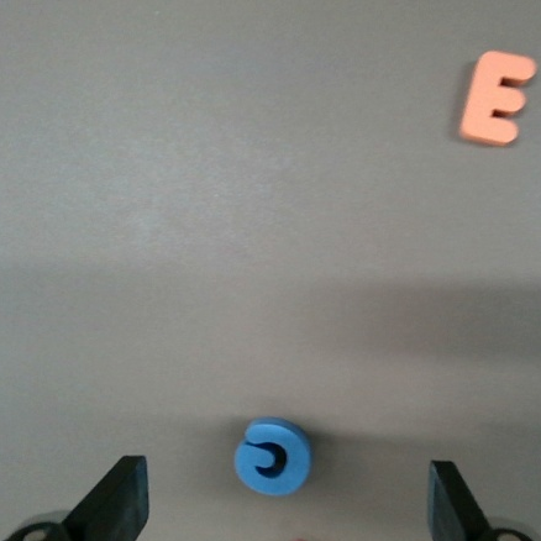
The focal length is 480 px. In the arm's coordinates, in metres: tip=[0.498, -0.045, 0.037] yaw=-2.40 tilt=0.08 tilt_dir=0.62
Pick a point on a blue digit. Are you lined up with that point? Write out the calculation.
Blue digit: at (274, 456)
Where the gripper would land: (300, 443)
Gap right in the picture ≈ -0.012 m
Gap up in the picture ≈ -0.007 m
Picture right, in the arm's axes = (cos(yaw), sin(yaw)) = (cos(-2.40), sin(-2.40)) = (-0.737, -0.675)
Picture up, in the arm's axes = (-sin(yaw), cos(yaw)) = (0.675, -0.737)
Move = gap right * picture right + gap up * picture up = -0.012 * (-0.737, -0.675) + (-0.007) * (0.675, -0.737) = (0.004, 0.013) m
Target = tip + move = (0.498, -0.045) + (0.004, 0.013) = (0.502, -0.032) m
Distance to move = sqrt(0.004^2 + 0.013^2) = 0.014 m
Lined up (within 0.02 m)? 0.014 < 0.02, so yes
